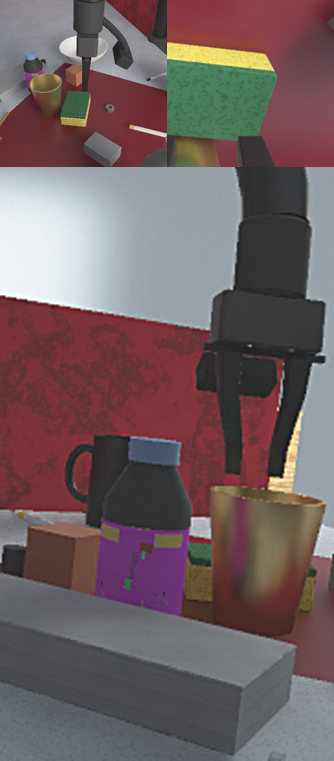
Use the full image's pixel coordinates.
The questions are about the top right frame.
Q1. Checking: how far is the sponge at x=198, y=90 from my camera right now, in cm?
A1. About 15 centimetres.

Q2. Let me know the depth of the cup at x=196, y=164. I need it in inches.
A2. About 7 inches.

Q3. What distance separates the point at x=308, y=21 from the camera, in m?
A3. About 0.18 metres.

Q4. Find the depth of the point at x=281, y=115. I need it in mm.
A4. About 221 millimetres.

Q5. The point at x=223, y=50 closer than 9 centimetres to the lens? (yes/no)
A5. No.

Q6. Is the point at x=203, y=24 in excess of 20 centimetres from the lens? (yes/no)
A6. No.

